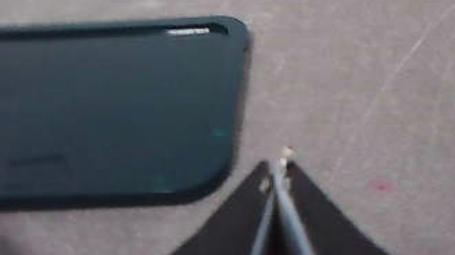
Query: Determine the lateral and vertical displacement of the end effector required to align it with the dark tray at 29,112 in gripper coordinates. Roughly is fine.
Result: 14 centimetres to the left, 8 centimetres down.
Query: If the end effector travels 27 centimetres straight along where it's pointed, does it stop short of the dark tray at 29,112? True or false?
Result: False.
